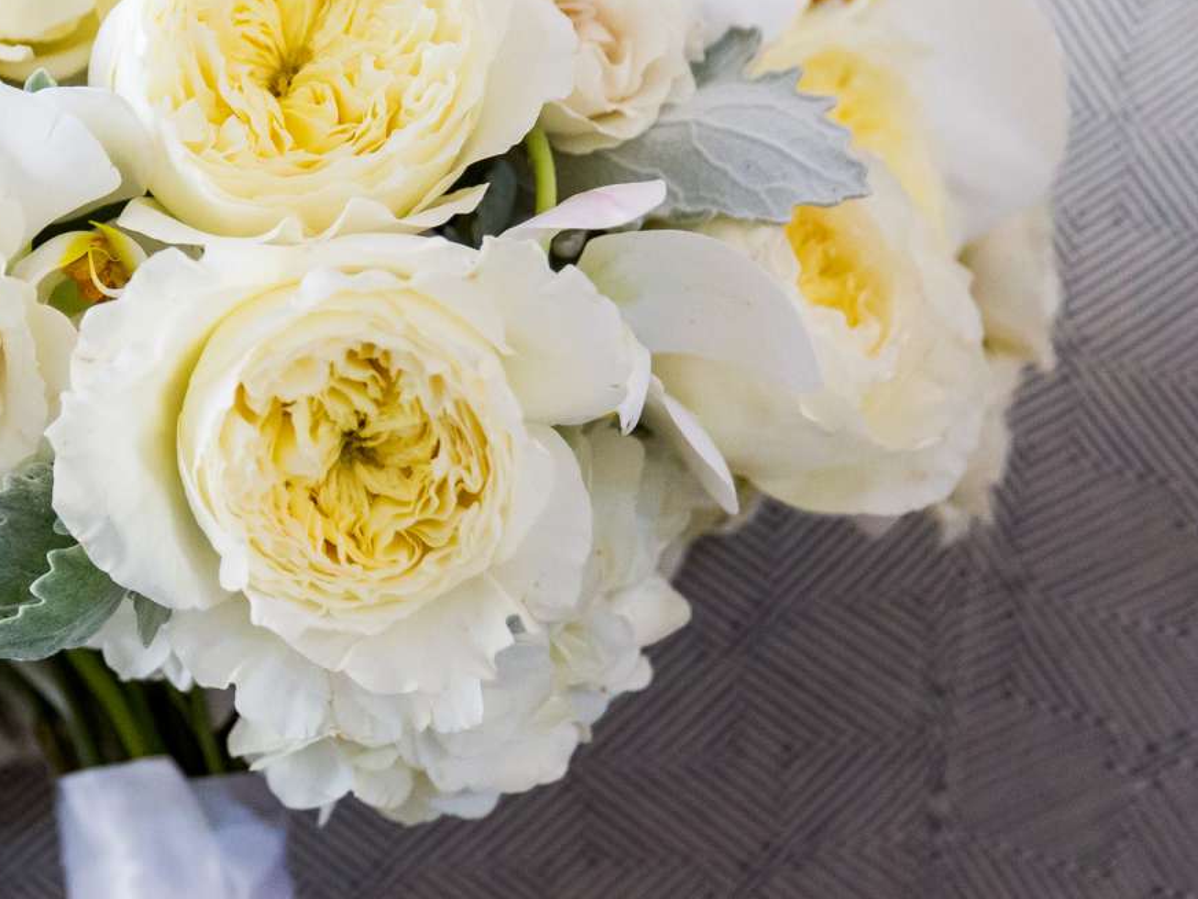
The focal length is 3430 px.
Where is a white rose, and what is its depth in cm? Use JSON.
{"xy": [341, 465], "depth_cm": 55.7}
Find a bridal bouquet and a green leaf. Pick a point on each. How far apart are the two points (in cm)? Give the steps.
Bridal bouquet: at (157, 330), depth ≈ 54.6 cm
Green leaf: at (737, 151), depth ≈ 58.0 cm
Difference in the image plane ≈ 10.3 cm
Depth difference = 58.0 - 54.6 = 3.4 cm
Distance = √(difference in the image plane² + depth difference²) = √(10.3² + 3.4²) = 10.8 cm
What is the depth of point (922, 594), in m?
0.792
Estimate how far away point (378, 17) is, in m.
0.567
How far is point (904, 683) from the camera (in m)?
0.792
